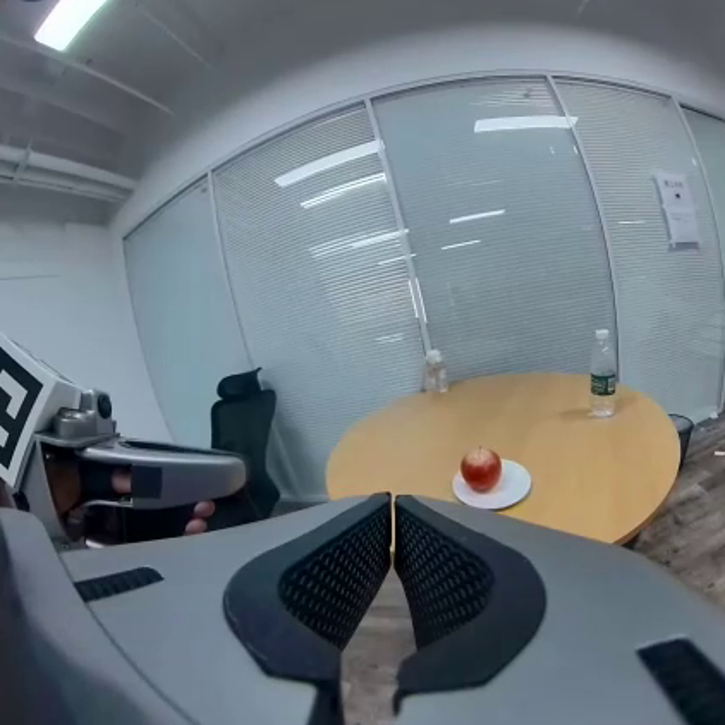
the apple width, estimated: 3.0 inches
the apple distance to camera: 16.7 inches
